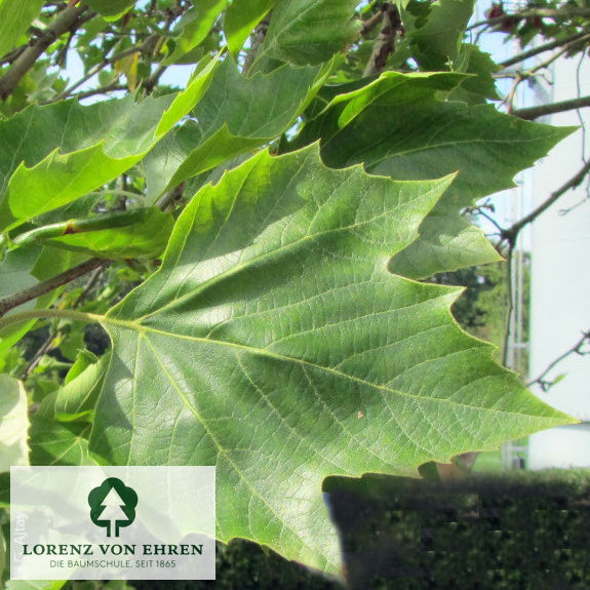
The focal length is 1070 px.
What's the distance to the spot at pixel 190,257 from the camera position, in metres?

0.409 metres.

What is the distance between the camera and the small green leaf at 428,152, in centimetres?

43.7 centimetres.

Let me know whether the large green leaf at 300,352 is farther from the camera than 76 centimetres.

No.

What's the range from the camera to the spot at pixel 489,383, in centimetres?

36.1 centimetres.

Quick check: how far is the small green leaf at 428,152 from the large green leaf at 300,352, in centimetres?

10.5 centimetres.

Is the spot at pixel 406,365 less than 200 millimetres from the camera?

No.

